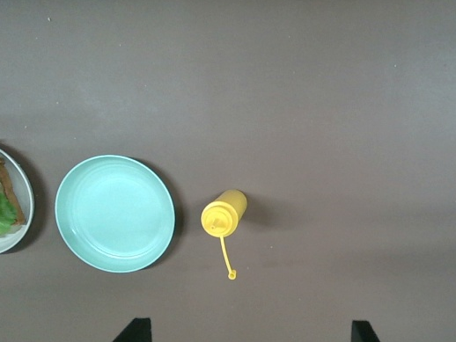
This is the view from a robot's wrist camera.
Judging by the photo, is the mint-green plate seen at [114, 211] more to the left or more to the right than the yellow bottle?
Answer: left
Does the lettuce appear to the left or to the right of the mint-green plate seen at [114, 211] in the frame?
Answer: left
